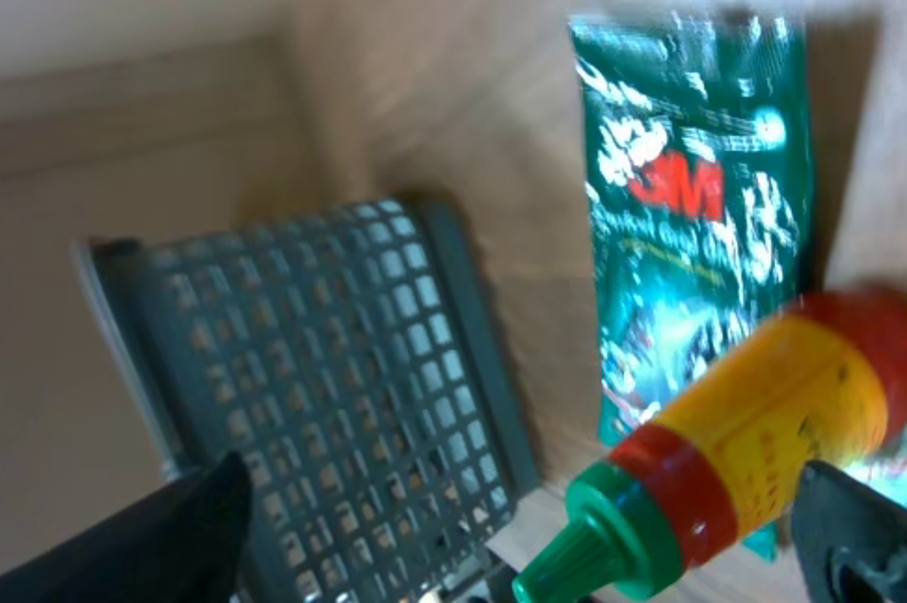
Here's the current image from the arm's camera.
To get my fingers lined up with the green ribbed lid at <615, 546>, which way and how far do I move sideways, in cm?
right 2.7
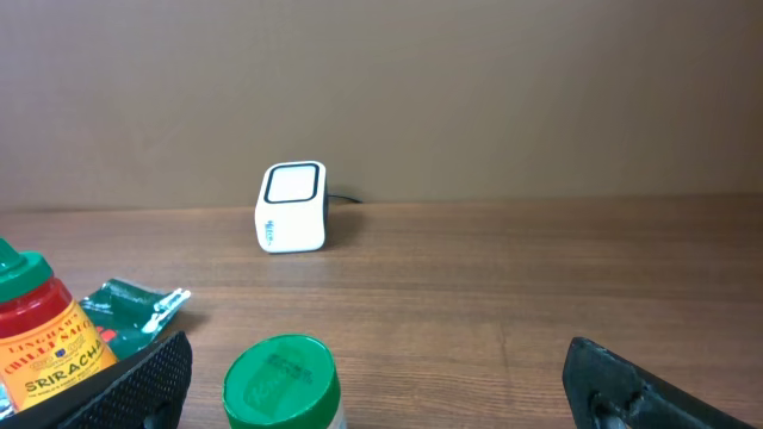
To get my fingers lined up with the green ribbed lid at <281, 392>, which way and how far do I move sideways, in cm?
left 5.3
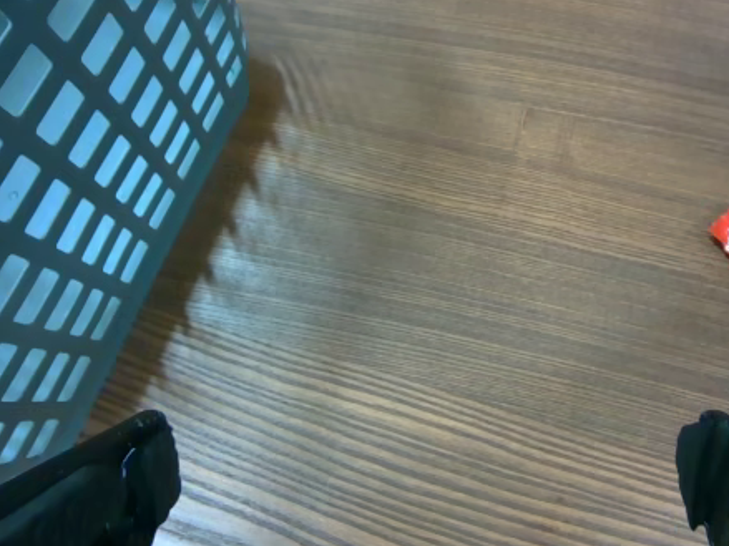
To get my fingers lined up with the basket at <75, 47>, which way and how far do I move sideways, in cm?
left 14.8
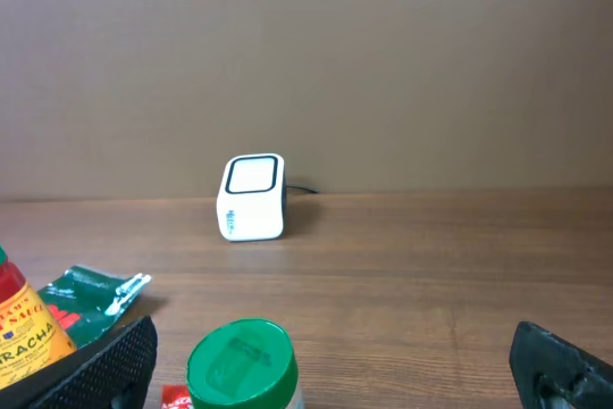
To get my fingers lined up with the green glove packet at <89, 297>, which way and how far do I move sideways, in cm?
left 27.1
